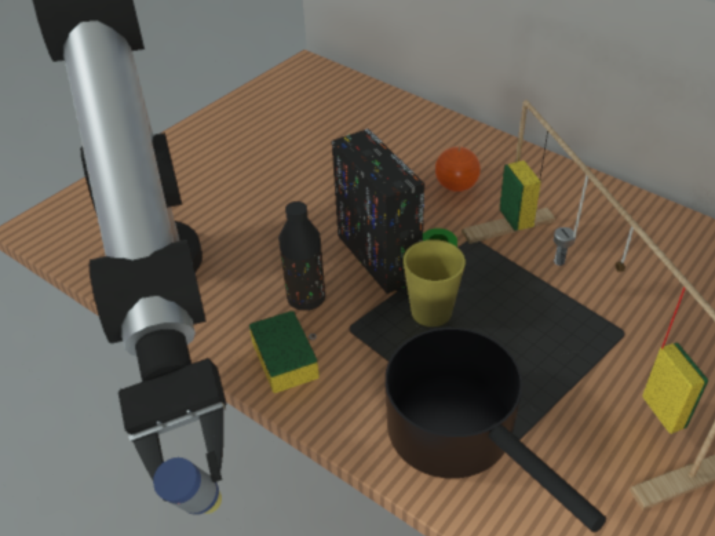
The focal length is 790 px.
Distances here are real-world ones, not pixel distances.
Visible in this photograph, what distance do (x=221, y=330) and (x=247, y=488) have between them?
0.93m

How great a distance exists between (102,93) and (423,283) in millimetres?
467

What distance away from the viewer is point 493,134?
4.942 feet

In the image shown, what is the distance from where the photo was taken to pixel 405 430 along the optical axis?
940 millimetres

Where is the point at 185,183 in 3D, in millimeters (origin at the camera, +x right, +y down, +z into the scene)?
(-298, -146, 1418)

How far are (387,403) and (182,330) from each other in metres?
0.26

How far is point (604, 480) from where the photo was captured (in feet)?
3.15

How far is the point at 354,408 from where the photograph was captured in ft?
3.47

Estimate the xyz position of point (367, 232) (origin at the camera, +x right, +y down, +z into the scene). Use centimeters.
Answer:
(1.5, -5.3, 118.1)

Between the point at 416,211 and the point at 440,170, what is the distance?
25.0cm

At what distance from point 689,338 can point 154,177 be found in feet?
2.54

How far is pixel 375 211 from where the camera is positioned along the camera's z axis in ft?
3.69

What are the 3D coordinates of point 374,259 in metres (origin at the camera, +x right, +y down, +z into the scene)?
(0.025, -0.013, 1.198)

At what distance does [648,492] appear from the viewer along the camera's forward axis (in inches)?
36.69

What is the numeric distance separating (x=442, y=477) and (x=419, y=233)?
361 mm

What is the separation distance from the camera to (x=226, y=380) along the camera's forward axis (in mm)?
1100

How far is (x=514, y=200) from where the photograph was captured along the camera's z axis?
1.18 m

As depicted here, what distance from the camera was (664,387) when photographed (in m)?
0.96
